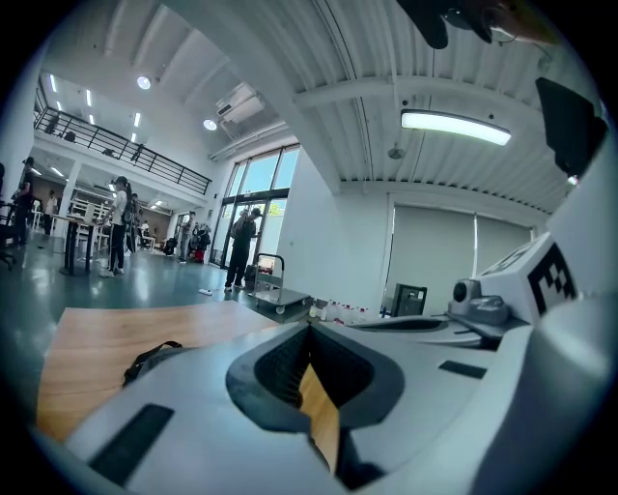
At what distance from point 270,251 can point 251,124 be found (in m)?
4.624

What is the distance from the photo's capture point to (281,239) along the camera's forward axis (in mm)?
3314

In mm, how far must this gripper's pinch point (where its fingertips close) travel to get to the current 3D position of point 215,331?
726

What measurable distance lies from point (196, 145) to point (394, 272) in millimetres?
7679

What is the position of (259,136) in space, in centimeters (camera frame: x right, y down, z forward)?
(-160.0, -379.4, 404.8)

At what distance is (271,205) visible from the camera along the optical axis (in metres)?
3.998

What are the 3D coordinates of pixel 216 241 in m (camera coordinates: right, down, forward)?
(-3.388, -0.324, 4.973)

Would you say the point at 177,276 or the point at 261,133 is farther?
the point at 261,133

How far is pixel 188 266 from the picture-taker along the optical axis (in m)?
3.724

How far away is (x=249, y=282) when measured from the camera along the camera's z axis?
3.279 m

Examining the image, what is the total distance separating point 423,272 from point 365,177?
2.078 m

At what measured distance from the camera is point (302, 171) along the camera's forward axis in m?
3.341

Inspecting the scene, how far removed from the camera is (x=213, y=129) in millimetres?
3733

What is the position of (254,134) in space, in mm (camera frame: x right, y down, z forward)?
(-1753, -3839, 3974)

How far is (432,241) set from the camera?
221.6 centimetres

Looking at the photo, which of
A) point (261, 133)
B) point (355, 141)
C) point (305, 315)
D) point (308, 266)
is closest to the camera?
point (355, 141)

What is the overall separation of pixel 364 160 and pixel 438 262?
87.87 inches

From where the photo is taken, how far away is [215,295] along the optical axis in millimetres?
2252

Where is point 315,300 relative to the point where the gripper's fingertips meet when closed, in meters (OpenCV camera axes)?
(0.153, 0.938, 2.665)

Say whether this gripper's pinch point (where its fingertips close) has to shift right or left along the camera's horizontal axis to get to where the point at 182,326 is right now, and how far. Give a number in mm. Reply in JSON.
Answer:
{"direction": "left", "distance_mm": 587}

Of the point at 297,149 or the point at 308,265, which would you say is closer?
the point at 308,265

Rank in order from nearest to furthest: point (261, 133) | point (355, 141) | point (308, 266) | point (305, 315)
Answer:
1. point (355, 141)
2. point (305, 315)
3. point (308, 266)
4. point (261, 133)

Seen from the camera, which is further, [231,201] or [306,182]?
[231,201]

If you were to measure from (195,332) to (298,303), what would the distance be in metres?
2.355

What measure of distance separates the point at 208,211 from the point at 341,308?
581.8 cm

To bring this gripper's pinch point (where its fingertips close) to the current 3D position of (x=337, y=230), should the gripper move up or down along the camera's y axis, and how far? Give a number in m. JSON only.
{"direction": "up", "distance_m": 0.432}

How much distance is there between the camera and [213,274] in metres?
3.661
